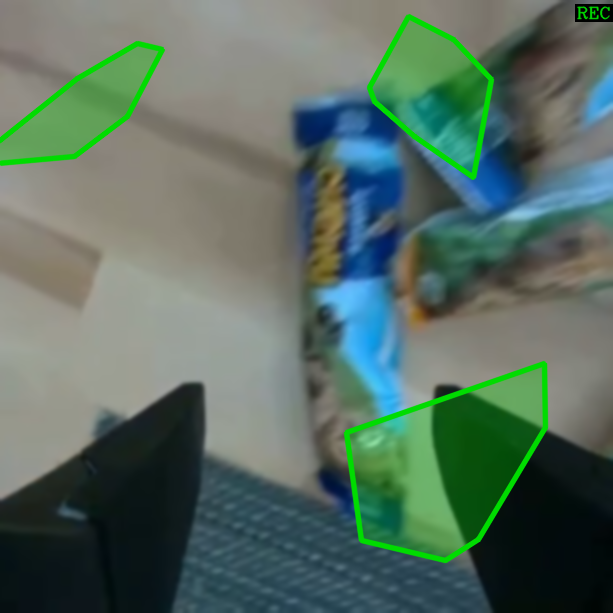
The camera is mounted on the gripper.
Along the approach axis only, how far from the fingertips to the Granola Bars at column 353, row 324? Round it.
Approx. 5 cm.
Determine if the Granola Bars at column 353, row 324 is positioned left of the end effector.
No.
